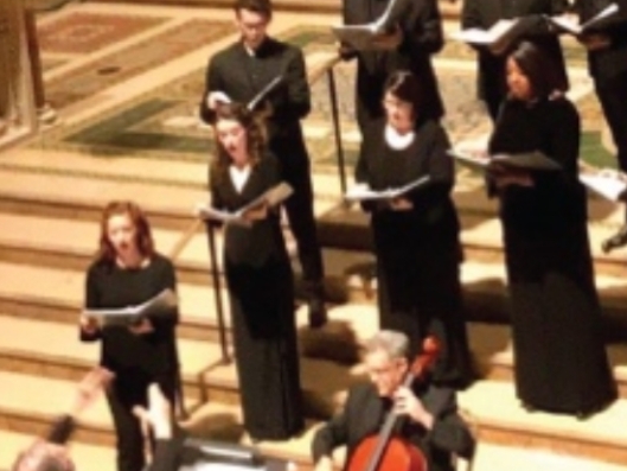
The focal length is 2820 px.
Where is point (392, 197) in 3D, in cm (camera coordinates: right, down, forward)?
(32, -15, 1125)

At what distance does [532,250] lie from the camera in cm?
1148

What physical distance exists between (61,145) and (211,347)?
2.63 m

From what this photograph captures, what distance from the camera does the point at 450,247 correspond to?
1167 cm

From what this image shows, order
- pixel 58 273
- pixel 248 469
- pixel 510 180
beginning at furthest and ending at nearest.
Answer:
pixel 58 273 > pixel 510 180 > pixel 248 469

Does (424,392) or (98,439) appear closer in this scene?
(424,392)

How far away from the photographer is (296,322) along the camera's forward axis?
12.7m

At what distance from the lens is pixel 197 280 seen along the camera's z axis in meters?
13.4

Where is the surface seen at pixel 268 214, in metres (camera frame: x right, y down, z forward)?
(-0.18, -0.09, 11.57)

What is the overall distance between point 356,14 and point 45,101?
11.5ft

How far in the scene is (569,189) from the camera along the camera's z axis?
37.2 feet

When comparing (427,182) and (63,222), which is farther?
(63,222)

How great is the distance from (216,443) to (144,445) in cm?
180

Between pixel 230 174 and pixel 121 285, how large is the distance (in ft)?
2.53

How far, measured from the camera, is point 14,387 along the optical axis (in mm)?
13278

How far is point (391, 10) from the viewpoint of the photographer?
12486 millimetres

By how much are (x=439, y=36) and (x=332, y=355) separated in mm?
1501

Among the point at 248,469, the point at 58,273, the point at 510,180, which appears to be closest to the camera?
the point at 248,469

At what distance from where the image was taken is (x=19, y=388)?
1325 cm

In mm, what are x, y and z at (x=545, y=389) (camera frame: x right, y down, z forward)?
(963, 639, 11671)

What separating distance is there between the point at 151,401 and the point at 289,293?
1.91 m

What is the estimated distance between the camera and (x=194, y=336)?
13.1 m

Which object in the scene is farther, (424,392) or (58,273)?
(58,273)
